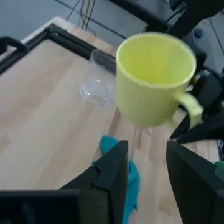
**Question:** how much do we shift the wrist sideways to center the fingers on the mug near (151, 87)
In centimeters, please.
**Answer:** 1.0 centimeters to the right

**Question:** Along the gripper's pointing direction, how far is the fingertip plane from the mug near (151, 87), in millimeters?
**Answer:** 95 millimeters

